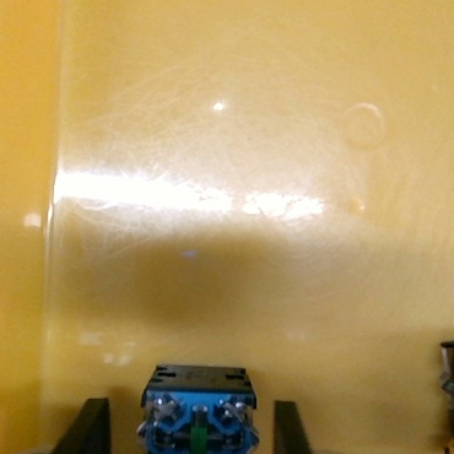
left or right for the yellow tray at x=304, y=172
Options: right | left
right
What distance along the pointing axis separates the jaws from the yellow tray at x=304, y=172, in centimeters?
1.5 centimeters
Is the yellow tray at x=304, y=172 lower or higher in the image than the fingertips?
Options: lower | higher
higher
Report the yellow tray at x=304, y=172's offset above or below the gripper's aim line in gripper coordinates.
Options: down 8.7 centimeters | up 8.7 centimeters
up 8.7 centimeters
